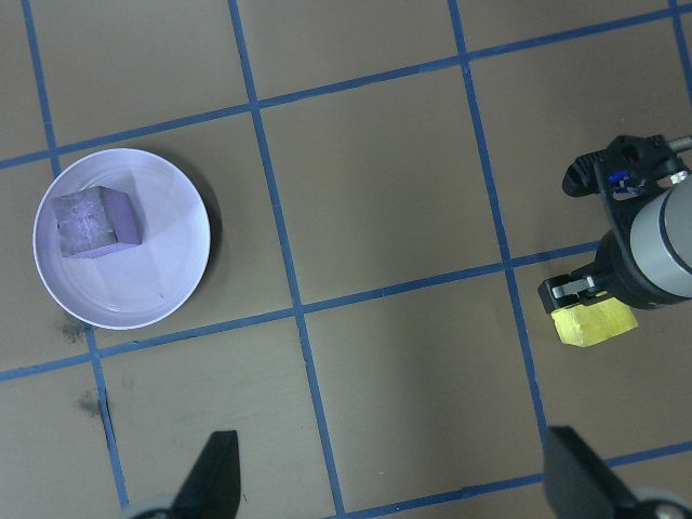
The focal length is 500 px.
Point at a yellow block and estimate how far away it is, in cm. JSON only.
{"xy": [582, 324], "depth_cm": 49.6}
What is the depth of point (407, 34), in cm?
56.9
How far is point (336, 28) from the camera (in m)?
0.571
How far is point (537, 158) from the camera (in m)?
0.561
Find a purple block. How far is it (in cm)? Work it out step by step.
Pixel: (97, 226)
Edges: (59, 231), (133, 212)
Span in the image = √((133 − 59)² + (231 − 212)²) = 76 px
Actual span ≈ 7.7 cm
Depth = focal length × actual span / span in the image = 500 × 7.7 / 76 = 50.7 cm
